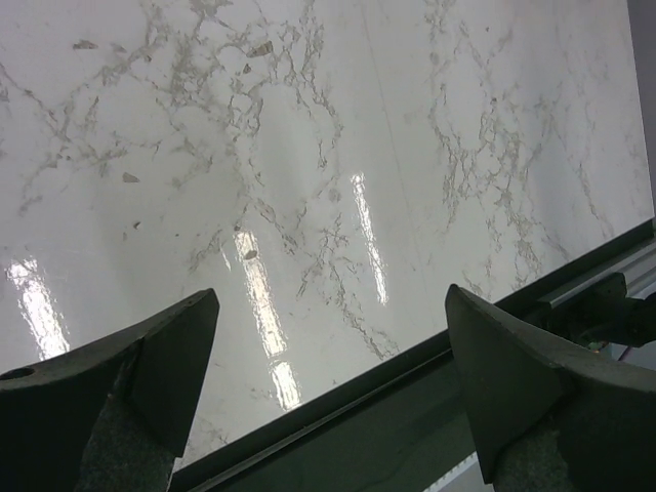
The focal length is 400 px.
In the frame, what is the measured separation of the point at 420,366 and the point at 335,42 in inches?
12.87

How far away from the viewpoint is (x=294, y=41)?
13.49 inches

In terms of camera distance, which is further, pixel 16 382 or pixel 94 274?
pixel 94 274

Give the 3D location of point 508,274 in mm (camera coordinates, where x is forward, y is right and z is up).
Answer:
(482, 211, -32)

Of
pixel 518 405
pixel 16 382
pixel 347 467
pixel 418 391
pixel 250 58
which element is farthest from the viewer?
pixel 418 391

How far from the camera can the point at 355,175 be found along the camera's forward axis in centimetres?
37.3

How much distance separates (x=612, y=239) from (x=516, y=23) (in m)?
0.35

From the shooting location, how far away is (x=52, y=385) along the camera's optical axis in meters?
0.06

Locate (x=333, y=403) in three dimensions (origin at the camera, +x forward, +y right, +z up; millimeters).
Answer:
(366, 0, -142)

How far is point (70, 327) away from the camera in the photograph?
0.868ft

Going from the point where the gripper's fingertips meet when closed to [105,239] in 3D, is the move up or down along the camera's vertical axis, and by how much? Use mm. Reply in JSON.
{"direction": "up", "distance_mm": 24}

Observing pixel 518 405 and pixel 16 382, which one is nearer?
pixel 16 382

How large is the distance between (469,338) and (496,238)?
379mm

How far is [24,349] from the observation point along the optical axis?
0.25m

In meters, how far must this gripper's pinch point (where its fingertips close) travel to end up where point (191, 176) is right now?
0.20

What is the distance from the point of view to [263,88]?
32.9 cm

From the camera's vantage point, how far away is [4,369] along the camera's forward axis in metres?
0.25

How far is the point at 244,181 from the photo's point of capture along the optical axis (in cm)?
32.2

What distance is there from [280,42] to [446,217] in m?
0.24

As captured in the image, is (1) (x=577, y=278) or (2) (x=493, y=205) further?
(1) (x=577, y=278)

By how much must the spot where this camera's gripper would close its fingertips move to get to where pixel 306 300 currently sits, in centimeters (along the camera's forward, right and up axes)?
(20.1, -2.2, -2.8)

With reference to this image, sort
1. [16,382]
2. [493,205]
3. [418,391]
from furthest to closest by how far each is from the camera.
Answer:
[493,205], [418,391], [16,382]

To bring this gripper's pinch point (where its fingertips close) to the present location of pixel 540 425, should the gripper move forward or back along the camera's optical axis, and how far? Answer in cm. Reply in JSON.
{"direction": "back", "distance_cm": 6.7}

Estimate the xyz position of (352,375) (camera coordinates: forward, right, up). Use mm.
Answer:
(374, 17, -119)

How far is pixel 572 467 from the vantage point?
7.2cm
